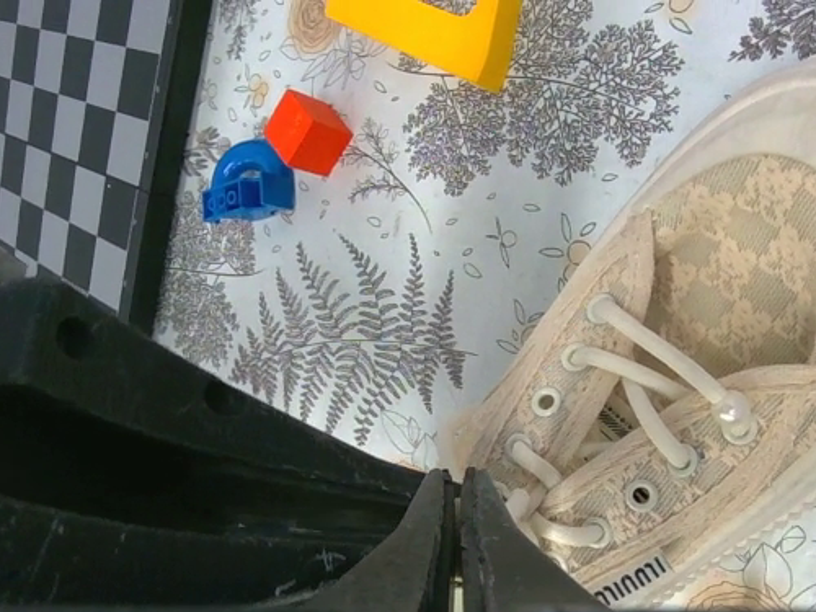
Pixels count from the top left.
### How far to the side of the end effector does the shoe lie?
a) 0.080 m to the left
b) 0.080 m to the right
b

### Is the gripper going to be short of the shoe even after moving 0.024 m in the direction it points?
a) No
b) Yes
b

